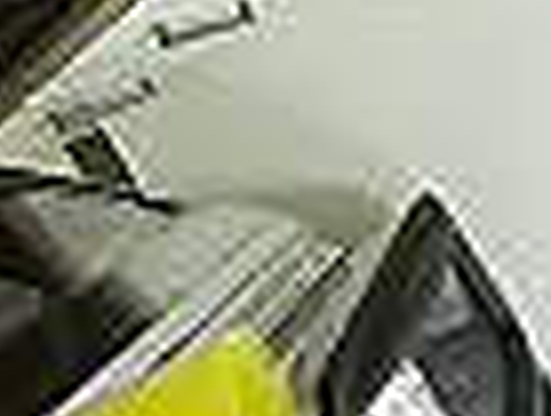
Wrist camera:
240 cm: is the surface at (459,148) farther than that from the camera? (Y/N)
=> N
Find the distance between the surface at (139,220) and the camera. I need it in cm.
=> 69.9 cm
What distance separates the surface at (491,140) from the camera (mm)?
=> 1168 mm
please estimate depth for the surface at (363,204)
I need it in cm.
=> 128.8 cm
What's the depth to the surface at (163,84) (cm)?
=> 130.6 cm
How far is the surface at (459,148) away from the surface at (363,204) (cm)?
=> 19.2 cm
